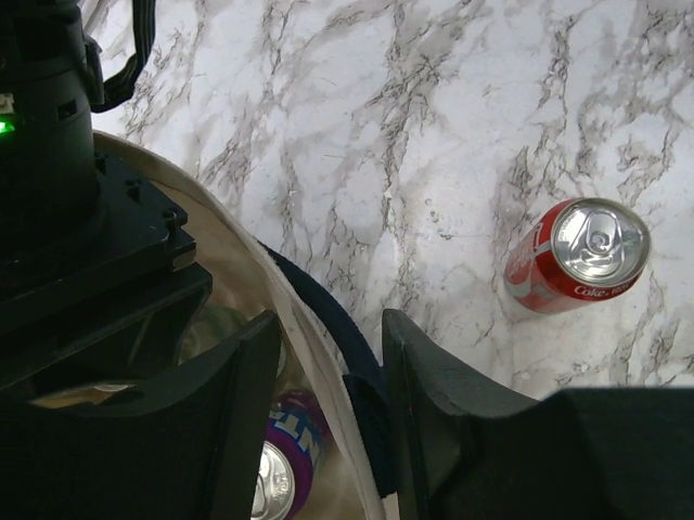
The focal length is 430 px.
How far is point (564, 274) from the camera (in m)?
0.247
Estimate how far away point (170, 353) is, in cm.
17.9
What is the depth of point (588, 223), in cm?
24.6
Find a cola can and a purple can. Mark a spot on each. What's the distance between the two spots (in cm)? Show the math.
Cola can: pixel (583, 255), depth: about 24.4 cm
Purple can: pixel (297, 427), depth: about 26.6 cm
Difference in the image plane: about 19.9 cm
Depth difference = 26.6 - 24.4 = 2.2 cm
Total distance = sqrt(difference in the image plane^2 + depth difference^2) = sqrt(19.9^2 + 2.2^2) = 20.0 cm
